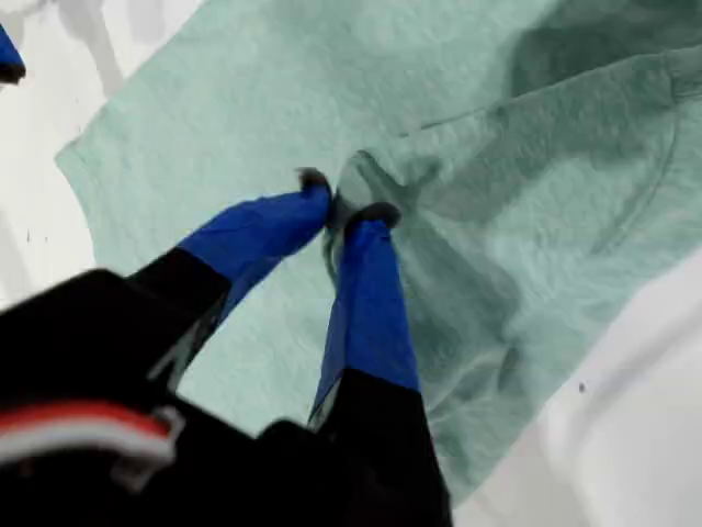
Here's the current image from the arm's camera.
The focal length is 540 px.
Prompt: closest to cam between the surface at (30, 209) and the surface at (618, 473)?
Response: surface at (618, 473)

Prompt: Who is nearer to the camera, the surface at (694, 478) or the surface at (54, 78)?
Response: surface at (694, 478)

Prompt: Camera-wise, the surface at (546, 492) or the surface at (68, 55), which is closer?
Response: surface at (546, 492)

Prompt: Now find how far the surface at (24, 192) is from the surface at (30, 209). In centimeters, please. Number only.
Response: 1.4

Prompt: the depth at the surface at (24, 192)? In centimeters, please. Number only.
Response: 40.7

